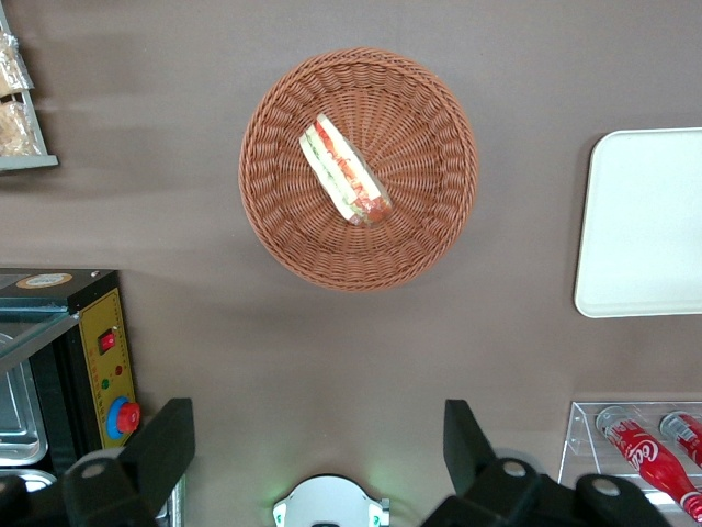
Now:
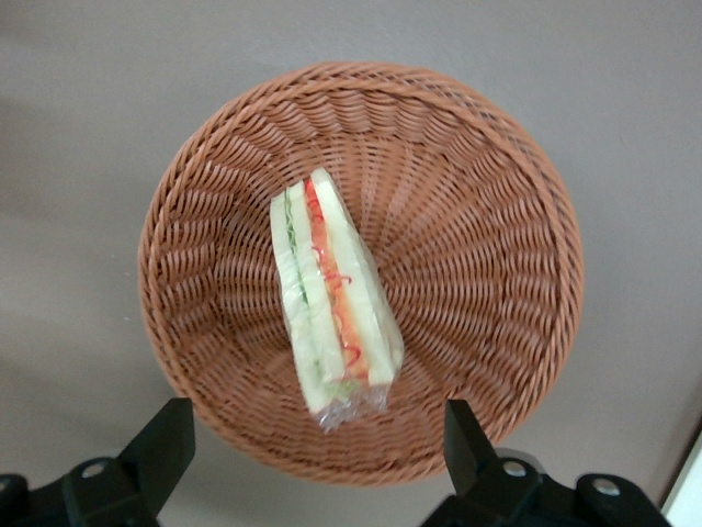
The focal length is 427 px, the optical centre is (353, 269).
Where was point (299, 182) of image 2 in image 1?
[311, 125]
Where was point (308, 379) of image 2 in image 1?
[342, 206]
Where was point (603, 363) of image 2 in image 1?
[514, 188]
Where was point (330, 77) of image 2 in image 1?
[314, 64]
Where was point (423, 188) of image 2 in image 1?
[378, 110]
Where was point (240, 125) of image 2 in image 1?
[275, 101]
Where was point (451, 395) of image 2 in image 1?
[427, 226]
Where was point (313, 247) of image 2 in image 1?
[327, 151]
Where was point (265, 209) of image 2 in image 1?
[297, 146]
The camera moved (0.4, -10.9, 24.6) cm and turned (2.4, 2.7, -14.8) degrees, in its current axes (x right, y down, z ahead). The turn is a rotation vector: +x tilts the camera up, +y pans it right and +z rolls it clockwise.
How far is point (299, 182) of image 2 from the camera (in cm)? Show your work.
Same point in image 1: (311, 125)
Lens distortion: small
Without the rotation = (311, 125) rotated by (-2.4, -2.7, 14.8) degrees = (327, 136)
Disparity in y = 136 − 182 = -46 px
Pixels from centre = 136 − 269 = -133 px
Depth = (focal length × move down − pixels from centre × move ahead) / disparity = (427 × (-10.9) − (-133) × 24.6) / (-46) = (-4654.3 − (-3271.8)) / (-46) = -1382.5 / (-46) = 30.1 cm
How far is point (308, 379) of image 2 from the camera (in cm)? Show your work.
Same point in image 1: (342, 206)
Lens distortion: small
Without the rotation = (342, 206) rotated by (-2.4, -2.7, 14.8) degrees = (336, 221)
Disparity in y = 221 − 379 = -158 px
Pixels from centre = 221 − 269 = -48 px
Depth = (focal length × move down − pixels from centre × move ahead) / disparity = (427 × (-10.9) − (-48) × 24.6) / (-158) = (-4654.3 − (-1180.8)) / (-158) = -3473.5 / (-158) = 22.0 cm
